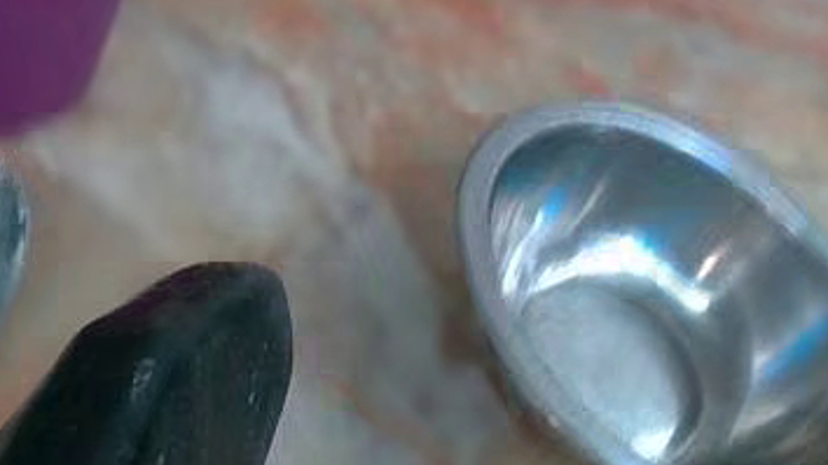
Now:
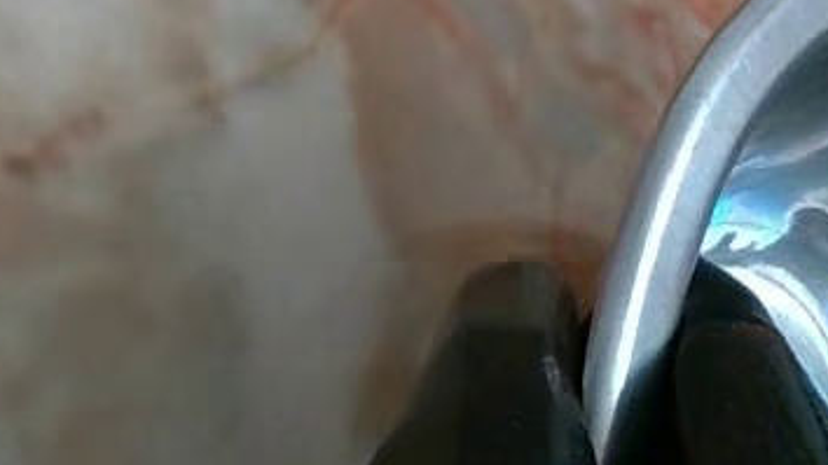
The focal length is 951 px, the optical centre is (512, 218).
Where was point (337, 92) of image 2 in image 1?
[394, 203]
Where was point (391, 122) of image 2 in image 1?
[423, 212]
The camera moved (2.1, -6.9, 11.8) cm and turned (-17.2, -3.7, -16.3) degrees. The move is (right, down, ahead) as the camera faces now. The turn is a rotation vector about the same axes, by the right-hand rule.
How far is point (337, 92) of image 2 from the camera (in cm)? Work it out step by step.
Same point in image 1: (394, 203)
Lens distortion: small
Corrected for the turn = (394, 203) rotated by (17.2, 3.7, 16.3) degrees = (502, -114)
Shift in y = -114 - 92 = -206 px
Pixels from centre = -114 - 218 = -332 px
Depth = (focal length * move down - pixels from centre * move ahead) / shift = (951 * (-6.9) - (-332) * 11.8) / (-206) = (-6561.9 - (-3917.6)) / (-206) = -2644.3 / (-206) = 12.8 cm
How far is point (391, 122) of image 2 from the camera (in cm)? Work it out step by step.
Same point in image 1: (423, 212)
Lens distortion: small
Corrected for the turn = (423, 212) rotated by (17.2, 3.7, 16.3) degrees = (529, -96)
Shift in y = -96 - 122 = -218 px
Pixels from centre = -96 - 218 = -314 px
Depth = (focal length * move down - pixels from centre * move ahead) / shift = (951 * (-6.9) - (-314) * 11.8) / (-218) = (-6561.9 - (-3705.2)) / (-218) = -2856.7 / (-218) = 13.1 cm
